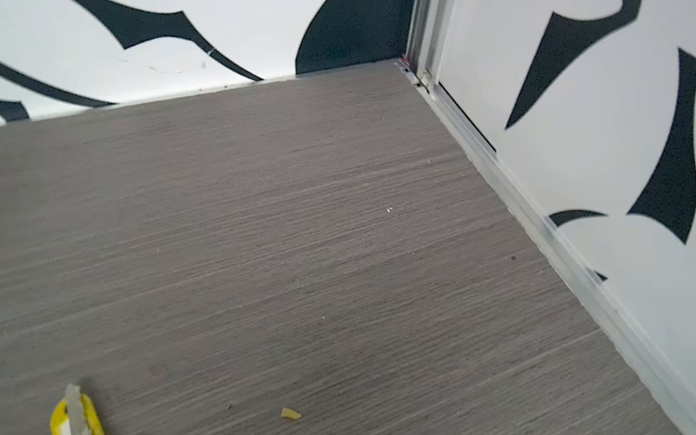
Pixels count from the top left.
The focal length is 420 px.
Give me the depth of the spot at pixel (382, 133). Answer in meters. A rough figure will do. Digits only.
0.40
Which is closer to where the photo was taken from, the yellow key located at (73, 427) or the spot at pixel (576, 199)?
yellow key located at (73, 427)
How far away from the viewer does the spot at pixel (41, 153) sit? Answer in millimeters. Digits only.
350
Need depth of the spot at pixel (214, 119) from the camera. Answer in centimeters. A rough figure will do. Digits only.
39
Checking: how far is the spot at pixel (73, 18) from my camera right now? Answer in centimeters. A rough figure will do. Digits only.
37
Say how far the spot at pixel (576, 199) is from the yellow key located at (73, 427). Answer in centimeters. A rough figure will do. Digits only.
39
